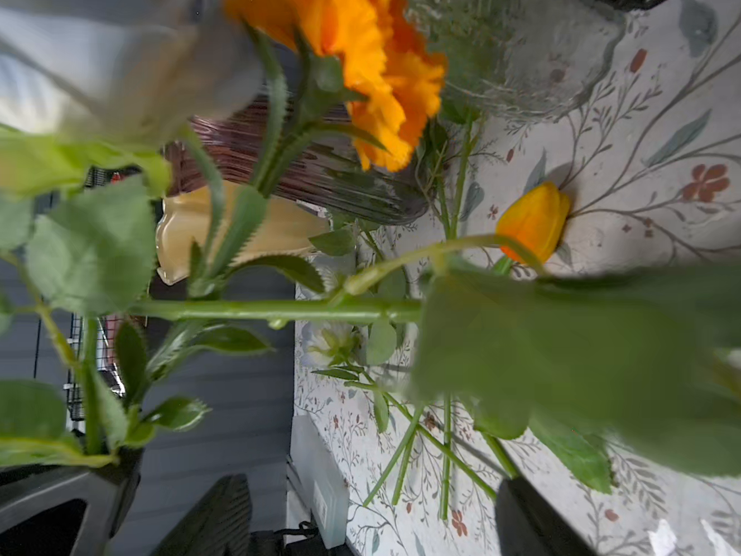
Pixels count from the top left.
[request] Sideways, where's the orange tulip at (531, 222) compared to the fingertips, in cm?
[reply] Right: 8.8 cm
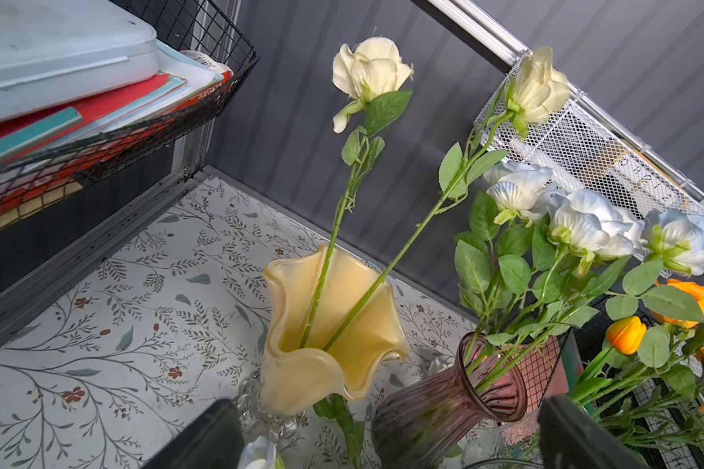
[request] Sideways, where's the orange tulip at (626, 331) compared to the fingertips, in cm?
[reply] Right: 29.3 cm
